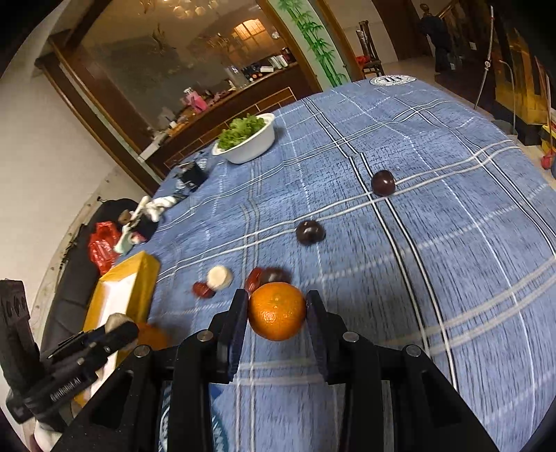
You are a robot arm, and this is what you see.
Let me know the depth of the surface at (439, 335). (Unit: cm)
about 10.6 centimetres

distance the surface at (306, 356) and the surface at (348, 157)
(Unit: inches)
about 9.7 inches

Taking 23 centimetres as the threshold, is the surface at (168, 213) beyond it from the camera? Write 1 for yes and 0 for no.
1

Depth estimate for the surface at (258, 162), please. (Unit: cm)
about 39.1 centimetres

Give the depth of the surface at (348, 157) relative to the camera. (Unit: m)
about 0.266 metres

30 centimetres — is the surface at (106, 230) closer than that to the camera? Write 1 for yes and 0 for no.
0

